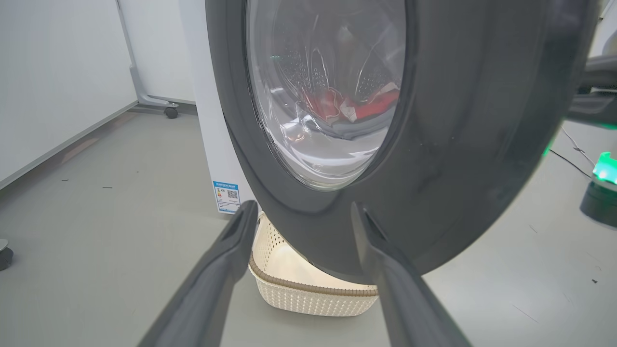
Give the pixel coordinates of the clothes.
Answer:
(338,106)

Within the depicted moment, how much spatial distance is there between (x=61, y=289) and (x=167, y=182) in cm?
33.1

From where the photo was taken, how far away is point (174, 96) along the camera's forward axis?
3.010 feet

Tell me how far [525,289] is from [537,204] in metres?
0.412

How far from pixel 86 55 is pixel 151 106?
0.285m

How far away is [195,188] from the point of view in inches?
26.62

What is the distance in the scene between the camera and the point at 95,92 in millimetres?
737

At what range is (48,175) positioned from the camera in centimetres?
65.7

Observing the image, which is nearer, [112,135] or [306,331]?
[306,331]

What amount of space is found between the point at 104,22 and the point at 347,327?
3.556 ft

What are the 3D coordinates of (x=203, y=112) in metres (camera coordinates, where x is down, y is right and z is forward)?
(-0.103, -0.196, 0.436)

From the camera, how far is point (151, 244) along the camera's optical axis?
52.7cm

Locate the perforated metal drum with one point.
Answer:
(299,62)

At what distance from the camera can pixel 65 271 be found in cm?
45.0

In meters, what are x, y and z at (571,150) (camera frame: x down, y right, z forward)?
(-0.096, 1.367, 1.163)

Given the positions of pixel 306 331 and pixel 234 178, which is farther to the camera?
pixel 234 178

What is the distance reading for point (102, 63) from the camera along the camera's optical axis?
0.737m

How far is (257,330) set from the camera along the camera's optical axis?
408 mm

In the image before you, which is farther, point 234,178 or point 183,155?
point 183,155
